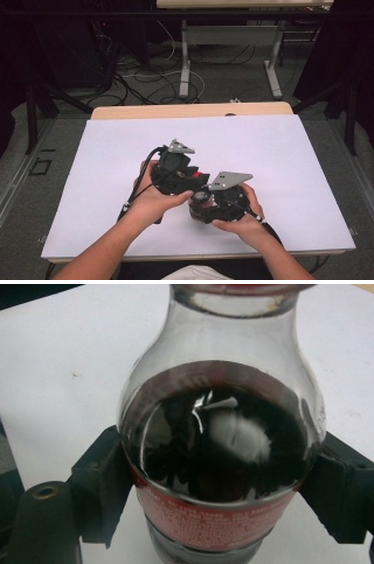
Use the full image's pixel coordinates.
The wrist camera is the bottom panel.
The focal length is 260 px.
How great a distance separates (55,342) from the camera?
0.325 meters

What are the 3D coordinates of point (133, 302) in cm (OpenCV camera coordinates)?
(-7.7, -17.6, 37.2)

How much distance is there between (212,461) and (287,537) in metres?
0.147

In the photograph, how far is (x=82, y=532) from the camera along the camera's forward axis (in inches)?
2.88

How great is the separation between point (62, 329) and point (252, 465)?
0.356 meters

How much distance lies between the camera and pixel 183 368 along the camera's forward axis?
68 mm

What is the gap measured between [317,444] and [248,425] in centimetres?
2.7

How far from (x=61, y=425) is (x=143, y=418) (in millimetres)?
205

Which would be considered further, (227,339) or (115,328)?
(115,328)

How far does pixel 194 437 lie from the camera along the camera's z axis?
0.215 ft

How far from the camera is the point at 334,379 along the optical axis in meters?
0.265

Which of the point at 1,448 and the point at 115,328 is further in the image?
the point at 1,448

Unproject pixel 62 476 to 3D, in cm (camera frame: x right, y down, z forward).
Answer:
(-10.4, 4.4, 21.4)

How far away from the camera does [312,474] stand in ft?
0.285

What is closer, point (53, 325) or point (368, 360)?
point (368, 360)

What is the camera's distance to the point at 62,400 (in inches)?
10.46

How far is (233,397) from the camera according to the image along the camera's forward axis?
0.065m
